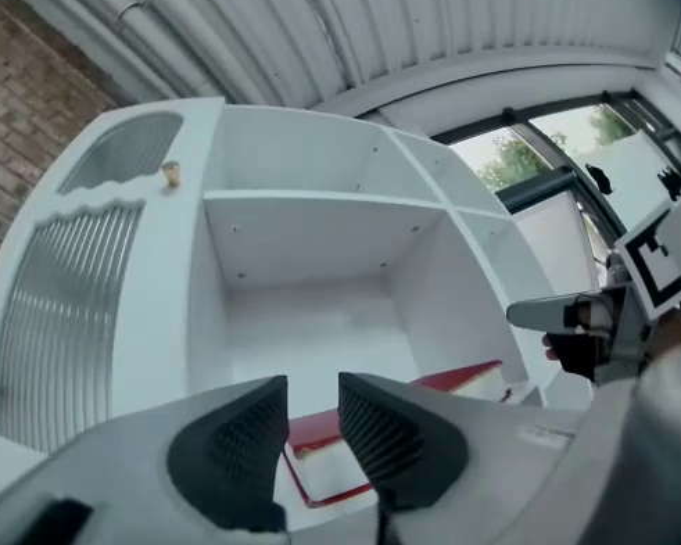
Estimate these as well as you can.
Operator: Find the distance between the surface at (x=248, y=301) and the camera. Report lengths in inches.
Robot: 15.9 in
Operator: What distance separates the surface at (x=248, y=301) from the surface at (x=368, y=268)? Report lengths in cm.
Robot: 27.6 cm
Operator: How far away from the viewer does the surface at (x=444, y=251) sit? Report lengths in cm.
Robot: 38.2 cm
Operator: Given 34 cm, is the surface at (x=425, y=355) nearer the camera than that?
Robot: No
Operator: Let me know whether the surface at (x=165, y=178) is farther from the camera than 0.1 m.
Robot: Yes
